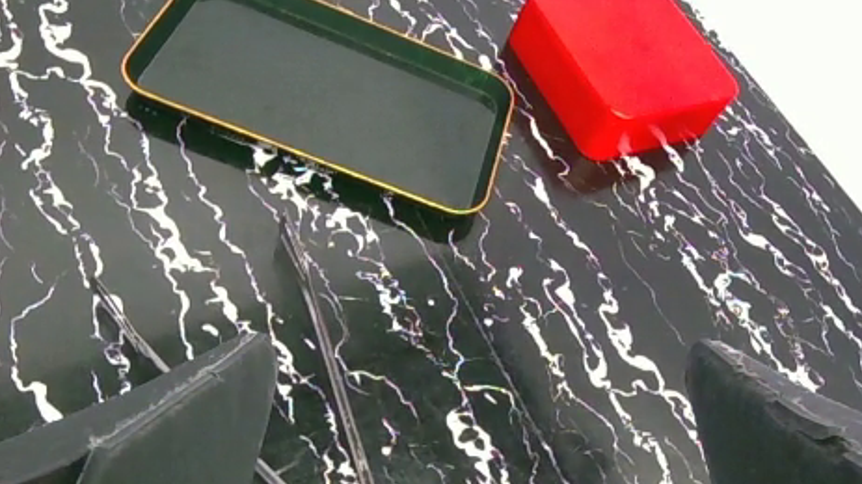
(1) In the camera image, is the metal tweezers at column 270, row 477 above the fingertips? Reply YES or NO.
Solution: NO.
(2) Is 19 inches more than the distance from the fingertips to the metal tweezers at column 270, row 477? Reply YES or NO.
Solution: YES.
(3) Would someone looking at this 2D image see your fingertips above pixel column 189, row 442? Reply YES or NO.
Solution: YES.
